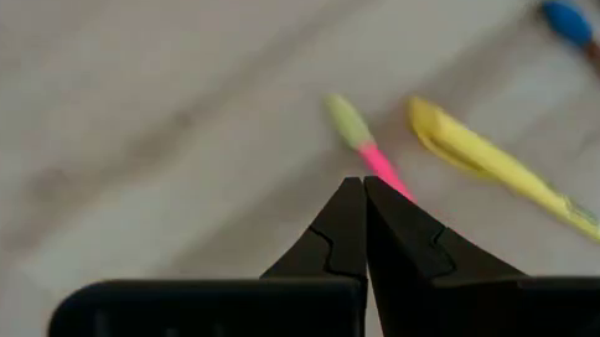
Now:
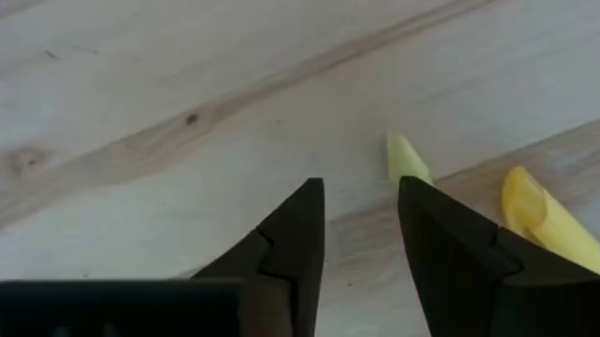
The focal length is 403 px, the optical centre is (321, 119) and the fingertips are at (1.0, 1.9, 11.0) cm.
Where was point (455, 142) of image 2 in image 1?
[371, 87]
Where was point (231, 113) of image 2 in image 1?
[207, 106]
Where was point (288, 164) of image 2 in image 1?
[262, 139]
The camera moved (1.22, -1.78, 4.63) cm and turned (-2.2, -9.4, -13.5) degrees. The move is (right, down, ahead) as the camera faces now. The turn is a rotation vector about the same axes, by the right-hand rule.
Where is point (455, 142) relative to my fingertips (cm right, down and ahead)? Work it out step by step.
In image 1: (371, 87)
Lens distortion: small
With the camera's turn undone = (371, 87) rotated by (2.2, 9.4, 13.5) degrees = (448, 91)
Parallax in y = 91 - 142 = -51 px
Pixels from centre = 91 - 119 = -28 px
Depth = (focal length * move down - pixels from centre * move ahead) / parallax = (403 * (-1.78) - (-28) * 4.63) / (-51) = (-717.34 - (-129.64)) / (-51) = -587.7 / (-51) = 11.5 cm
Right of the camera = (x - centre x) * depth / focal length = (455 - 321) * 11.5 / 403 = 3.8 cm
Down from the camera = (y - centre y) * depth / focal length = (142 - 119) * 11.5 / 403 = 0.7 cm
Offset = (right, down, depth) - fingertips = (3.8, 0.7, 11.5) - (1.0, 1.9, 11.0) = (2.8, -1.2, 0.5) cm
Between the fingers? maybe
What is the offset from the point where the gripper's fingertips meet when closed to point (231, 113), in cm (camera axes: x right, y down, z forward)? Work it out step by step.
In image 1: (207, 106)
Lens distortion: small
With the camera's turn undone = (207, 106) rotated by (2.2, 9.4, 13.5) degrees = (283, 73)
Parallax in x = 283 - 231 = 52 px
Pixels from centre = 283 - 321 = -38 px
Depth = (focal length * move right - pixels from centre * move ahead) / parallax = (403 * 1.22 - (-38) * 4.63) / 52 = (491.66 - (-175.94)) / 52 = 667.6 / 52 = 12.8 cm
Right of the camera = (x - centre x) * depth / focal length = (231 - 321) * 12.8 / 403 = -2.9 cm
Down from the camera = (y - centre y) * depth / focal length = (113 - 119) * 12.8 / 403 = -0.2 cm
Offset = (right, down, depth) - fingertips = (-2.9, -0.2, 12.8) - (1.0, 1.9, 11.0) = (-3.9, -2.1, 1.8) cm
Between the fingers? no
